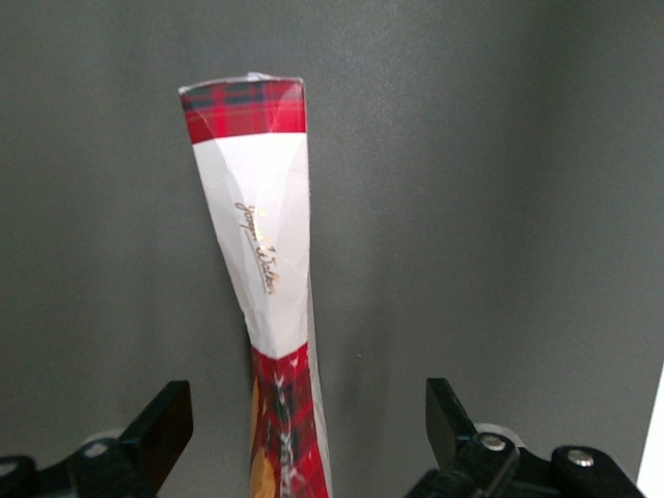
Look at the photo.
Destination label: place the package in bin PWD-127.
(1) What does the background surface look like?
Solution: It is a plain, dark grey surface with a mostly smooth finish.
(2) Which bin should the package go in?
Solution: The package should go in bin PWD-127.
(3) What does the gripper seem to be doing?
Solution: It seems to be getting into position to pick up the package between its open fingers.
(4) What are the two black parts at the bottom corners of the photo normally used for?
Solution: Gripping and holding objects
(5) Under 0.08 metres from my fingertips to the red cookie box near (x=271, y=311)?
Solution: yes
